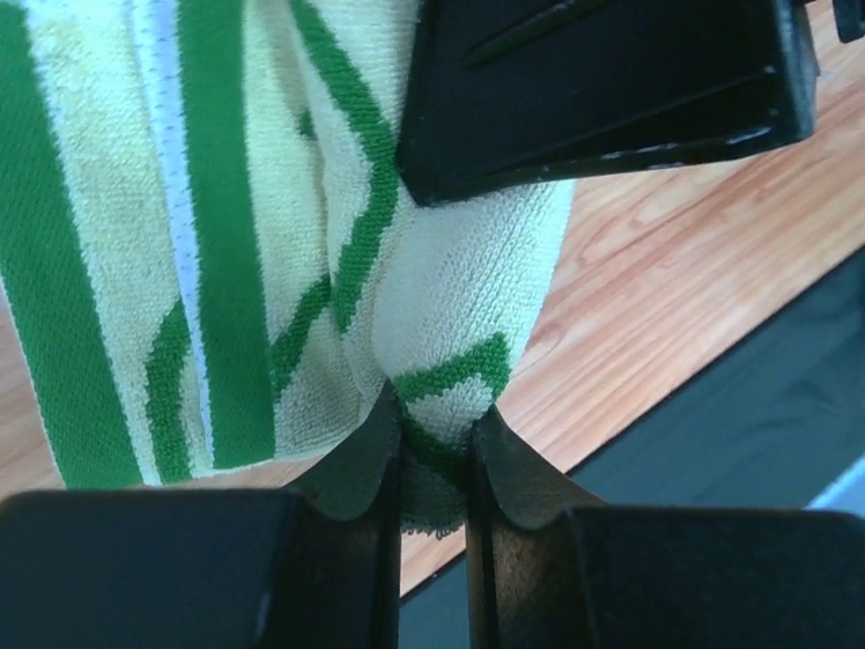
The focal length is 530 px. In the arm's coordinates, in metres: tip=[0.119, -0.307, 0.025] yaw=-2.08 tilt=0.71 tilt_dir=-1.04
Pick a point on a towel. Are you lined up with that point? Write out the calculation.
Towel: at (223, 264)
Where the gripper would land if it went straight down: (423, 387)
Error right in the image ≈ -0.052 m
Error up in the image ≈ 0.041 m
Image right, in the arm's axes = (cos(yaw), sin(yaw)) = (cos(-2.08), sin(-2.08)) = (-0.487, -0.873)
Image up, in the arm's axes = (-sin(yaw), cos(yaw)) = (0.873, -0.487)
Move = error right * image right + error up * image up = -0.052 * (-0.487, -0.873) + 0.041 * (0.873, -0.487) = (0.061, 0.025) m
Goal = tip + move = (0.119, -0.307) + (0.061, 0.025) = (0.180, -0.282) m
Length of the move = sqrt(0.061^2 + 0.025^2) = 0.066 m
Lined up (within 0.02 m)? 0.066 >= 0.02, so no
